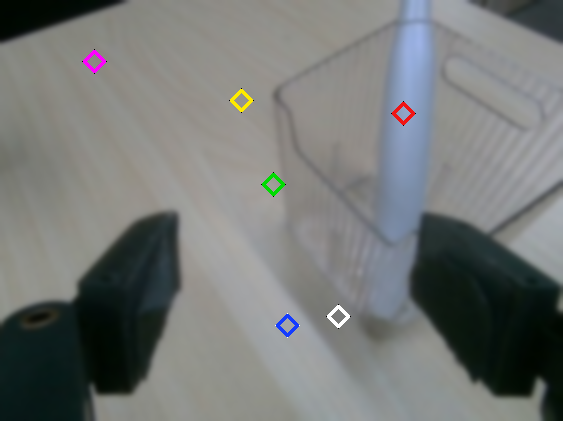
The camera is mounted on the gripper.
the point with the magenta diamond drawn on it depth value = 0.38 m
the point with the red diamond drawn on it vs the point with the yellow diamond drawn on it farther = the point with the yellow diamond drawn on it
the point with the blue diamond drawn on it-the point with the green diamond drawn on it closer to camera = the point with the blue diamond drawn on it
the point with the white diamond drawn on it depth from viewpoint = 0.23 m
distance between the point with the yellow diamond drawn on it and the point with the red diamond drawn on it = 0.19 m
